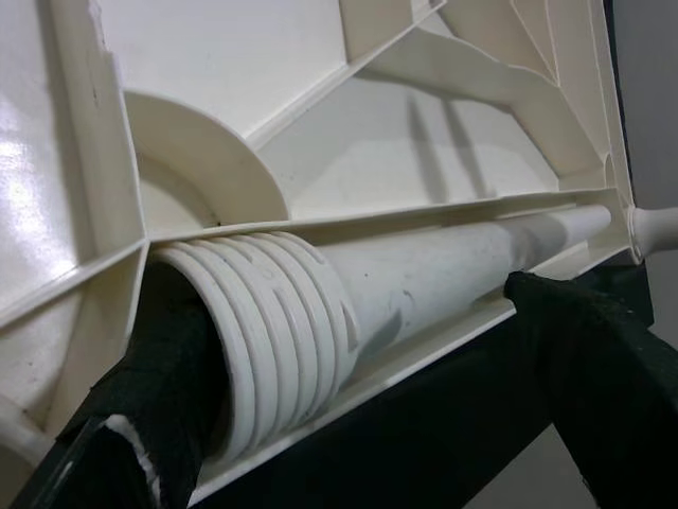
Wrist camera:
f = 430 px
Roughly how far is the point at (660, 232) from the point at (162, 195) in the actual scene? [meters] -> 0.410 m
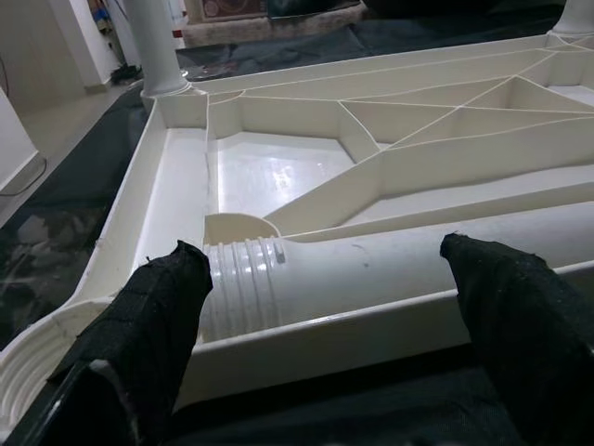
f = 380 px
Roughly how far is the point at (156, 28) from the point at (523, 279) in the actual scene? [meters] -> 0.409 m
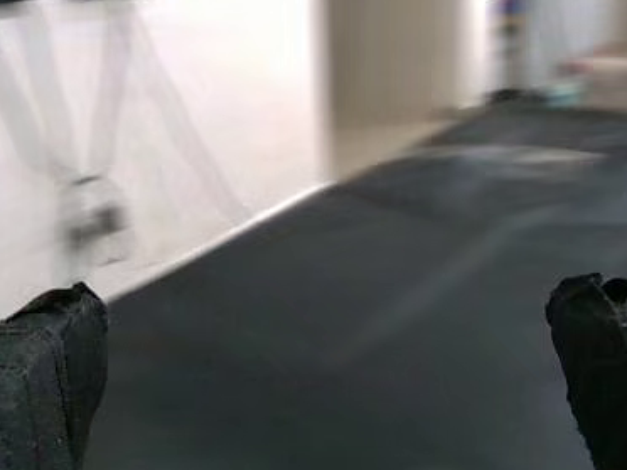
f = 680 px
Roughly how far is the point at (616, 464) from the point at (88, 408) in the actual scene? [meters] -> 0.068 m
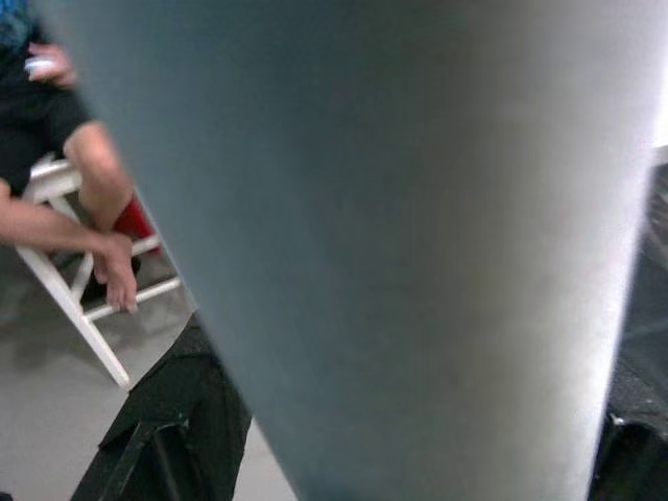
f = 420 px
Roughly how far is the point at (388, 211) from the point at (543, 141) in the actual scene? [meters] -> 0.017 m
